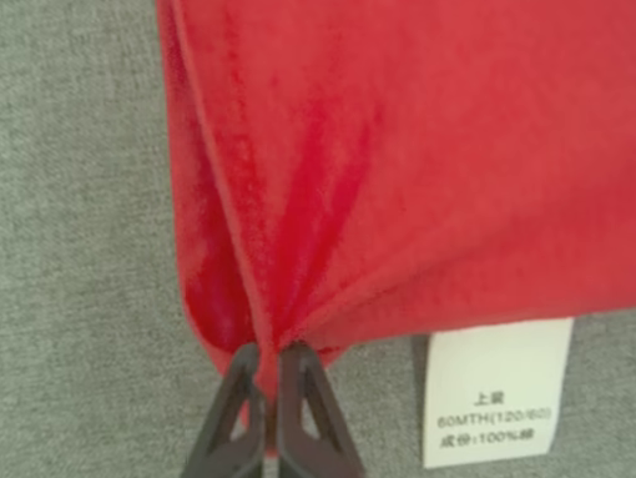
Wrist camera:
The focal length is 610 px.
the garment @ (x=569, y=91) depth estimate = 0.117 m
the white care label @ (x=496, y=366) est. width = 0.027 m
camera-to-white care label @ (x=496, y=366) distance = 0.119 m
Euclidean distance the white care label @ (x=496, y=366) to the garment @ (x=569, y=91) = 0.055 m
